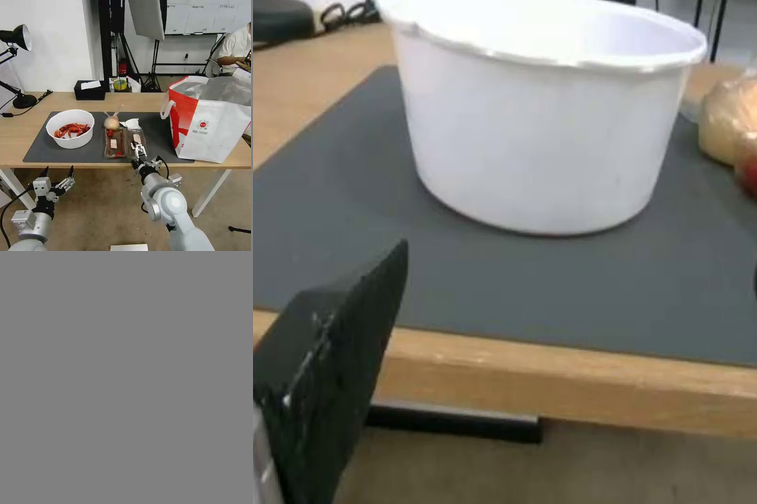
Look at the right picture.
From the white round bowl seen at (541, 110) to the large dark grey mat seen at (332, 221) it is 150 mm.
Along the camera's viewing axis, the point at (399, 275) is 123 mm out.
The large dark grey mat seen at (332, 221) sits 307 mm from the camera.
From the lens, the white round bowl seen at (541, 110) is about 254 mm away.
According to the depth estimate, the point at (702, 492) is 1074 mm from the camera.
